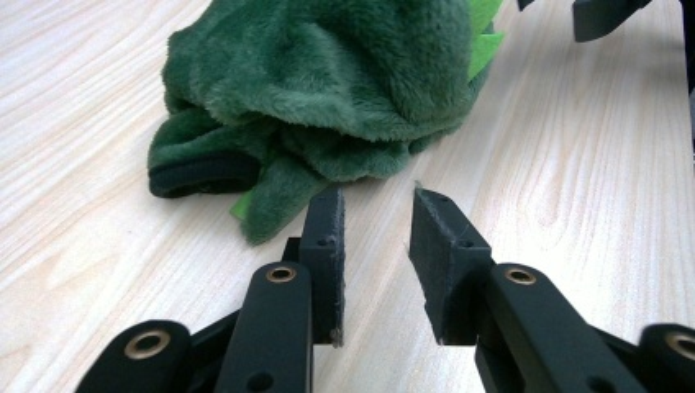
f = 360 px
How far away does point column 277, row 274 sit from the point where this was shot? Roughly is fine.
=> Roughly 0.07 meters
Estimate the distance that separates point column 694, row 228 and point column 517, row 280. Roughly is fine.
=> Roughly 0.17 meters
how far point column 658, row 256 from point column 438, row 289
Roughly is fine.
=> Roughly 0.15 meters
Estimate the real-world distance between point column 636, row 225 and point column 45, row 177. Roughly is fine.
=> Roughly 0.29 meters
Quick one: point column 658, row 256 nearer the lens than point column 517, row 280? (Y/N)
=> N
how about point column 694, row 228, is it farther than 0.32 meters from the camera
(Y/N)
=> N
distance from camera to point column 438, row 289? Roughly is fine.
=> Roughly 0.08 meters
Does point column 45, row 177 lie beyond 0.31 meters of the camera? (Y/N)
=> N
